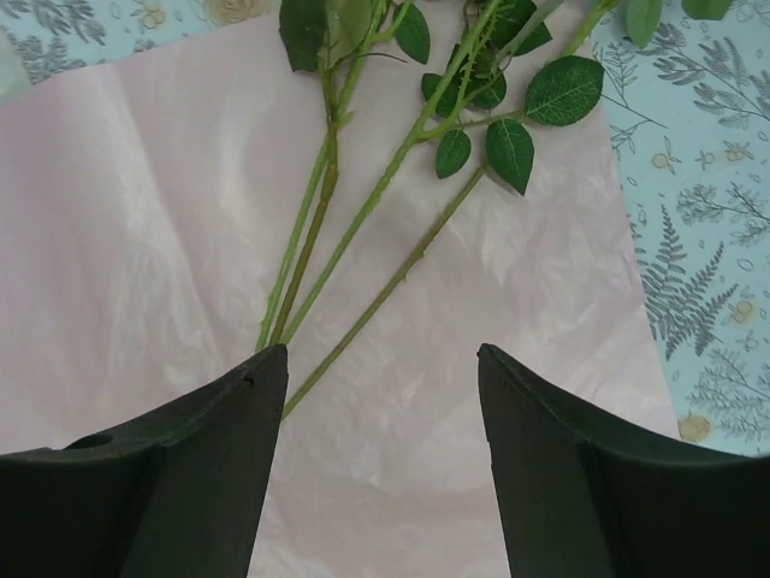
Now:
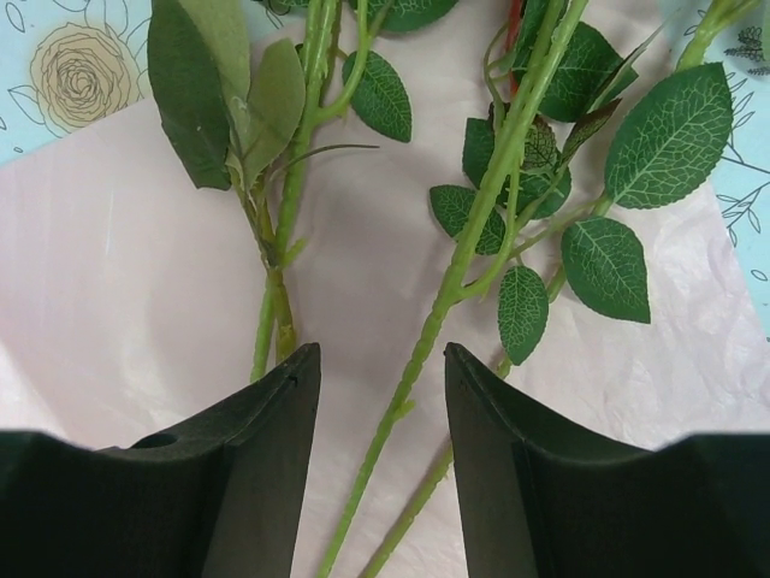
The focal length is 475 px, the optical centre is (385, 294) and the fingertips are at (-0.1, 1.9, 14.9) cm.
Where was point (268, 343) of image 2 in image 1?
[319, 177]
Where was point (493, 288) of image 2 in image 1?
[440, 136]
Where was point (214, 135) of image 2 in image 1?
[315, 34]
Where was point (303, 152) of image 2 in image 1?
[363, 53]
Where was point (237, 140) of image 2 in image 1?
[328, 37]
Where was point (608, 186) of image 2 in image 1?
[524, 103]
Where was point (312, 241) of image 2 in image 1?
[357, 117]
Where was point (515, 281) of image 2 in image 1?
[454, 136]
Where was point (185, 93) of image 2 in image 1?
[304, 6]
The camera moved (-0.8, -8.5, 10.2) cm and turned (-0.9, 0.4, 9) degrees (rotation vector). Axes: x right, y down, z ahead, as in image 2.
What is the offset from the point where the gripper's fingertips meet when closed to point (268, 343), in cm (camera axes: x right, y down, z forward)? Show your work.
Match in image 1: (319, 177)
Lens distortion: small
Without the rotation = (319, 177) rotated by (0.9, -0.4, -9) degrees = (297, 181)
Disparity in y = 181 - 343 = -162 px
Pixels from centre = 181 - 294 = -113 px
Depth = (focal length * move down - pixels from centre * move ahead) / disparity = (475 * (-8.5) - (-113) * 10.2) / (-162) = (-4037.5 - (-1152.6)) / (-162) = -2884.9 / (-162) = 17.8 cm
Right of the camera = (x - centre x) * depth / focal length = (268 - 385) * 17.8 / 475 = -4.4 cm
Down from the camera = (y - centre y) * depth / focal length = (343 - 294) * 17.8 / 475 = 1.8 cm
From the fingertips = (right, down, depth) - fingertips = (-4.4, 1.8, 17.8) - (-0.1, 1.9, 14.9) = (-4.3, -0.1, 2.9) cm
Between the fingers? no
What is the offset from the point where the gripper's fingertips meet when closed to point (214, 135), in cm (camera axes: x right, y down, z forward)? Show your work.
Match in image 1: (315, 34)
Lens distortion: small
Without the rotation = (315, 34) rotated by (0.9, -0.4, -9) degrees = (270, 38)
Disparity in y = 38 - 135 = -97 px
Pixels from centre = 38 - 294 = -256 px
Depth = (focal length * move down - pixels from centre * move ahead) / disparity = (475 * (-8.5) - (-256) * 10.2) / (-97) = (-4037.5 - (-2611.2)) / (-97) = -1426.3 / (-97) = 14.7 cm
Right of the camera = (x - centre x) * depth / focal length = (214 - 385) * 14.7 / 475 = -5.3 cm
Down from the camera = (y - centre y) * depth / focal length = (135 - 294) * 14.7 / 475 = -4.9 cm
From the fingertips = (right, down, depth) - fingertips = (-5.3, -4.9, 14.7) - (-0.1, 1.9, 14.9) = (-5.2, -6.8, -0.2) cm
Between the fingers? no
